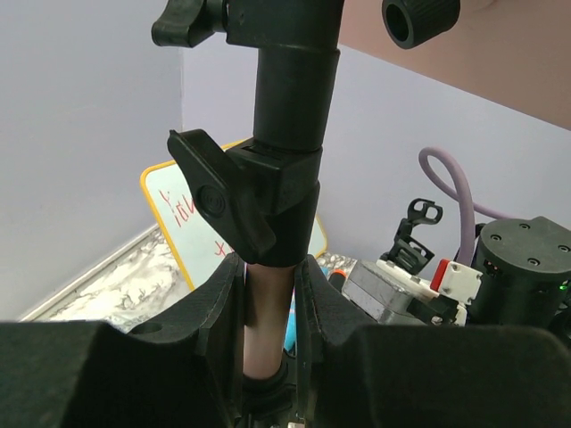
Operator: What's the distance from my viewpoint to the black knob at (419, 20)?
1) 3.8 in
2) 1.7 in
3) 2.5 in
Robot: 1
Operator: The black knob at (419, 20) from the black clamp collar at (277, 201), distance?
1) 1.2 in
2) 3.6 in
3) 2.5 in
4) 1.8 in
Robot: 3
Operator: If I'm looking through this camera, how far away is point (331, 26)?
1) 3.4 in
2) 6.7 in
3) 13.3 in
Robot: 1
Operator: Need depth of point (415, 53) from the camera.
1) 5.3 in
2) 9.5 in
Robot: 1
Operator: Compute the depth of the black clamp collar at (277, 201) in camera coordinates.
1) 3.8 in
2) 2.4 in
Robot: 1
